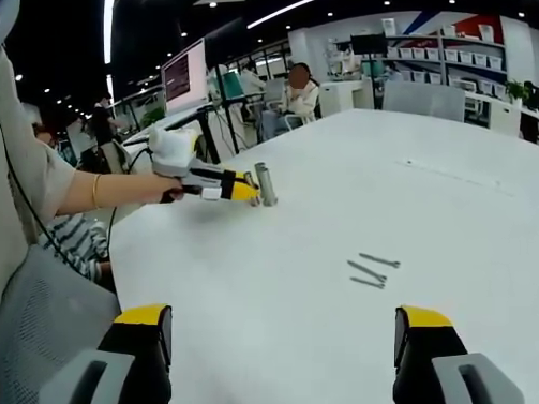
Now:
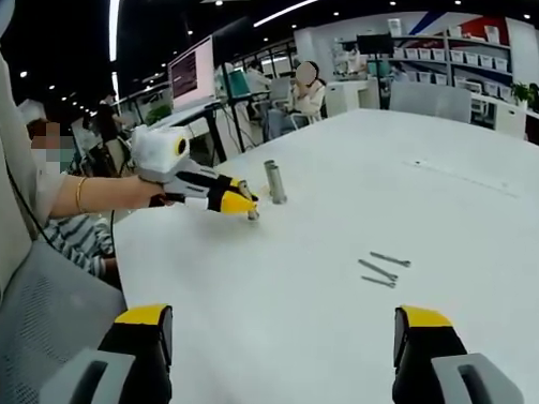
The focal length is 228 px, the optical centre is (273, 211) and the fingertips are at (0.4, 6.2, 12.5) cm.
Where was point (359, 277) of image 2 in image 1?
[348, 277]
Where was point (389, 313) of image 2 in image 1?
[388, 313]
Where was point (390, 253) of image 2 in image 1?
[379, 254]
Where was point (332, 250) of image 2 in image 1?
[323, 250]
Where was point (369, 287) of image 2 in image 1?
[358, 288]
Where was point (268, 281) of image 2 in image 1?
[260, 280]
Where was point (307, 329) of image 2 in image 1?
[297, 330]
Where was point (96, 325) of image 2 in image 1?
[93, 328]
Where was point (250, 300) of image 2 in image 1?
[243, 300]
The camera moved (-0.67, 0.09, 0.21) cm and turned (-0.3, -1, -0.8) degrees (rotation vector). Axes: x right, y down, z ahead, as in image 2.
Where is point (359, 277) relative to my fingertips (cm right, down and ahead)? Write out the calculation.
In image 1: (348, 277)
Lens distortion: small
Without the rotation = (348, 277) rotated by (0.3, 1, 0.8) degrees = (351, 277)
Disparity in x = 351 - 359 = -8 px, too small to triangulate
Depth ≈ 23.2 cm
Right of the camera ≈ 9.5 cm
Down from the camera ≈ 7.2 cm
Offset = (right, down, depth) - fingertips = (9.5, 7.2, 23.2) - (0.4, 6.2, 12.5) = (9.1, 1.0, 10.7) cm
Between the fingers? no
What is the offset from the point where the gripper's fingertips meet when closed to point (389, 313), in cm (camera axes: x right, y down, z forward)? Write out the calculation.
In image 1: (388, 313)
Lens distortion: too large to triangulate
Depth ≈ 18.4 cm
Right of the camera ≈ 11.2 cm
Down from the camera ≈ 9.9 cm
Offset = (right, down, depth) - fingertips = (11.2, 9.9, 18.4) - (0.4, 6.2, 12.5) = (10.8, 3.7, 5.9) cm
Between the fingers? no
